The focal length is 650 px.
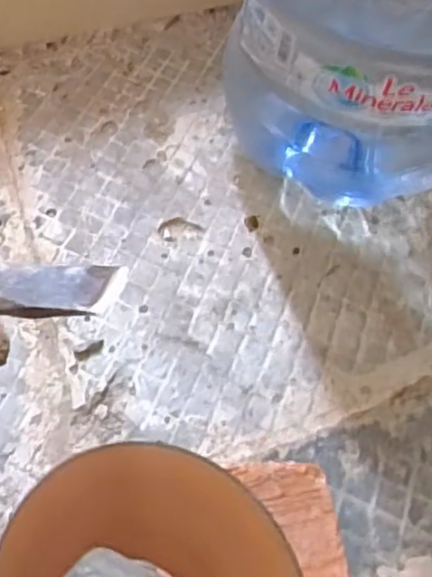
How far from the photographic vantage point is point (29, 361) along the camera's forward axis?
1.778ft

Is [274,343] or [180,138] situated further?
[180,138]

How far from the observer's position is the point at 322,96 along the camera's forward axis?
50.2cm

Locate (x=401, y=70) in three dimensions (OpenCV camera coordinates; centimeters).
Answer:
(13.4, -15.6, 45.6)

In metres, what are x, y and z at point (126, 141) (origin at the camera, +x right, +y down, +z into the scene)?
(-0.093, -0.154, 0.660)

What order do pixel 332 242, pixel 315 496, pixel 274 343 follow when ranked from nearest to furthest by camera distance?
pixel 315 496 → pixel 274 343 → pixel 332 242

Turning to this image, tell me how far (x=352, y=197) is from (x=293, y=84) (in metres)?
0.162

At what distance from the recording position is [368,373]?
57.7cm

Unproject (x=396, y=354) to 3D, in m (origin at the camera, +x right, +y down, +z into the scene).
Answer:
(0.150, 0.050, 0.590)

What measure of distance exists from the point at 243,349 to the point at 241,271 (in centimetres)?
7.8

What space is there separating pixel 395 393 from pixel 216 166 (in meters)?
0.265

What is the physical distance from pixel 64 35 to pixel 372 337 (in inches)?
18.65

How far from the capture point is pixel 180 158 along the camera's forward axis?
662 mm

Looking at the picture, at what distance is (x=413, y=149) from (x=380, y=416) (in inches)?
9.20

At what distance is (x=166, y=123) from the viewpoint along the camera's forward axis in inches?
26.95

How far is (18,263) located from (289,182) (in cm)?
27.6

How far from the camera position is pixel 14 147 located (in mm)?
638

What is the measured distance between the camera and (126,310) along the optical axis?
57.0 cm

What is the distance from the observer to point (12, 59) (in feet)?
2.321

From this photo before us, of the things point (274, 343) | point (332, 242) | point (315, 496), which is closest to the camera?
point (315, 496)

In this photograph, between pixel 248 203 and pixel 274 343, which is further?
pixel 248 203

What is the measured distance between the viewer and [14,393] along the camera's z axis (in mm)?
529
